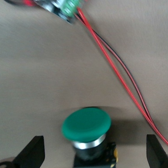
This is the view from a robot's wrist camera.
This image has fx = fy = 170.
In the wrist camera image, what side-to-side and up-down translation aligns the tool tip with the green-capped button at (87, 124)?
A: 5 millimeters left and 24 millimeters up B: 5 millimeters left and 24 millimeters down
A
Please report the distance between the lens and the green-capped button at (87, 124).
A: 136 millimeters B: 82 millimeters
A
